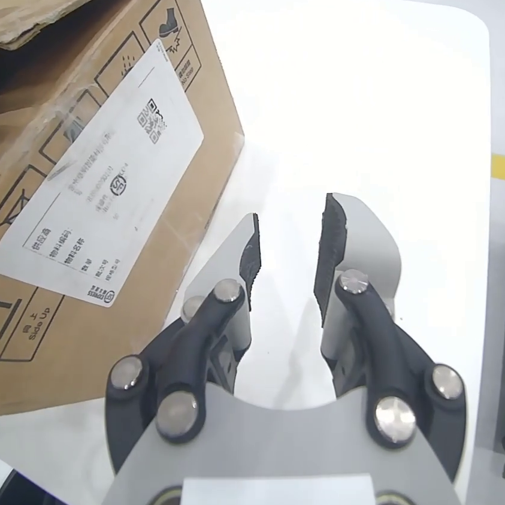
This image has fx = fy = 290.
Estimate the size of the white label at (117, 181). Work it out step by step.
True size ≈ 13.4 cm
Opposite edges: (44, 288), (182, 88)
Size in pixels = √((182 − 44)² + (288 − 88)²) = 243 px
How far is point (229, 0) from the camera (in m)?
0.399
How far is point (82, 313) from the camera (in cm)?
15.1
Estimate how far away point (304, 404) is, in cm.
19.6
